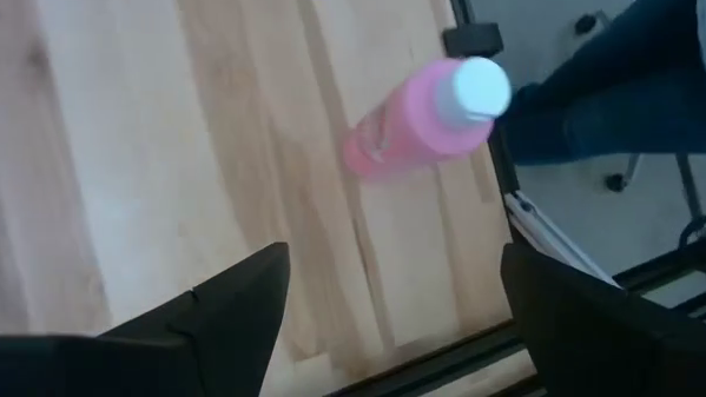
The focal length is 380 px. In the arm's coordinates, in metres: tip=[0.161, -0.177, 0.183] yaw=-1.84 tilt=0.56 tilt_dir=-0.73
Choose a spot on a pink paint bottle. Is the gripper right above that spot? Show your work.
Pink paint bottle: pixel (430, 125)
Where the gripper would land: (313, 249)
Error right in the picture ≈ 0.035 m
Error up in the picture ≈ 0.060 m
Picture right, in the arm's axes = (cos(yaw), sin(yaw)) = (cos(-1.84), sin(-1.84)) = (-0.266, -0.964)
Picture up, in the arm's axes = (-sin(yaw), cos(yaw)) = (0.964, -0.266)
Move = error right * picture right + error up * picture up = 0.035 * (-0.266, -0.964) + 0.060 * (0.964, -0.266) = (0.049, -0.050) m
Target = tip + move = (0.161, -0.177) + (0.049, -0.050) = (0.210, -0.227) m
Length of the move = sqrt(0.049^2 + (-0.050)^2) = 0.070 m
Lined up (within 0.02 m)? 0.070 >= 0.02, so no
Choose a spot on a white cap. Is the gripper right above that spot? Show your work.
White cap: pixel (473, 92)
Where the gripper would land: (313, 249)
Error right in the picture ≈ 0.044 m
Error up in the picture ≈ 0.067 m
Picture right, in the arm's axes = (cos(yaw), sin(yaw)) = (cos(-1.84), sin(-1.84)) = (-0.266, -0.964)
Picture up, in the arm's axes = (-sin(yaw), cos(yaw)) = (0.964, -0.266)
Move = error right * picture right + error up * picture up = 0.044 * (-0.266, -0.964) + 0.067 * (0.964, -0.266) = (0.053, -0.060) m
Target = tip + move = (0.161, -0.177) + (0.053, -0.060) = (0.214, -0.237) m
Length of the move = sqrt(0.053^2 + (-0.060)^2) = 0.080 m
Lined up (within 0.02 m)? 0.080 >= 0.02, so no
